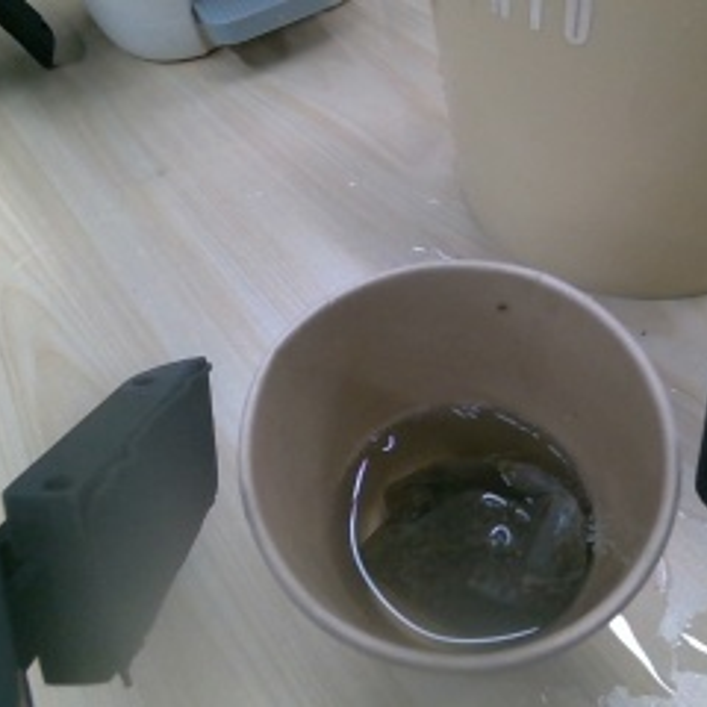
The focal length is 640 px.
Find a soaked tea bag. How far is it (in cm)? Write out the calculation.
Pixel: (475, 552)
Edge pixels: (360, 550), (587, 550)
Apparent size = 587 - 360 = 227 px
Real size ≈ 5.2 cm
Distance = focal length * real size / apparent size = 640 * 5.2 / 227 = 14.7 cm
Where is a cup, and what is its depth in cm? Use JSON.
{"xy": [455, 331], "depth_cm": 13.9}
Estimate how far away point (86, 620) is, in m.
0.07
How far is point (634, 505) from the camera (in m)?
0.11
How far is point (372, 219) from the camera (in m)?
0.25
